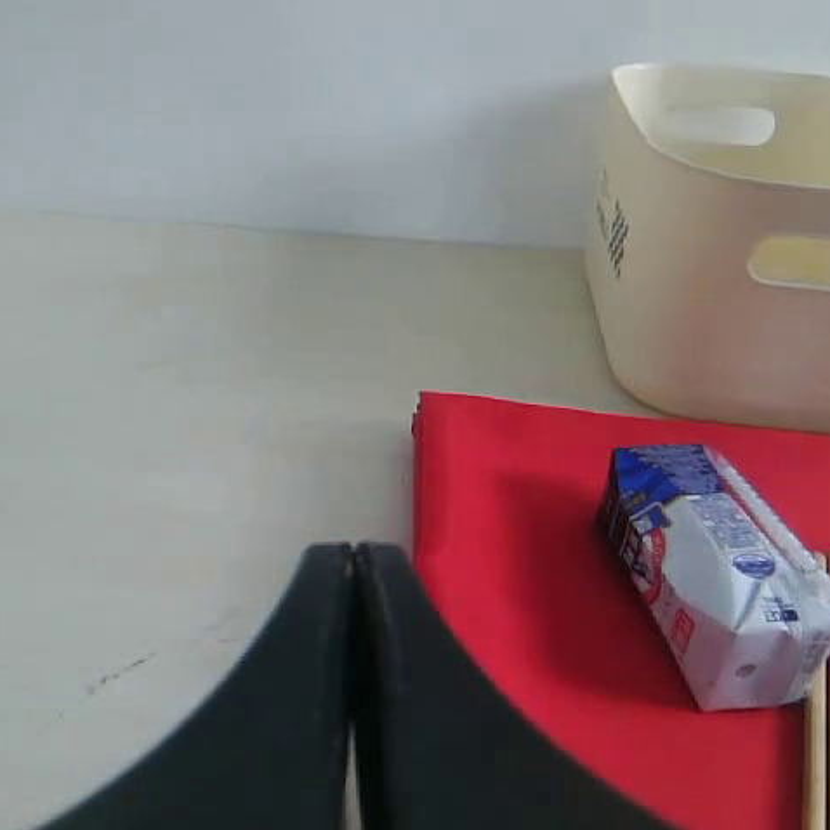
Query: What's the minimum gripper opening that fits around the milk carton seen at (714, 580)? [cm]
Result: around 6.1cm
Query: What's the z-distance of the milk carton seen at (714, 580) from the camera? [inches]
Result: around 12.3in
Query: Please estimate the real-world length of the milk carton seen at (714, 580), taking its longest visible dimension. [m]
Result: around 0.110m
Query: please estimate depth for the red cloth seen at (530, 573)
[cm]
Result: around 36.8cm
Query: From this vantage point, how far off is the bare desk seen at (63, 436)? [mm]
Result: around 452mm
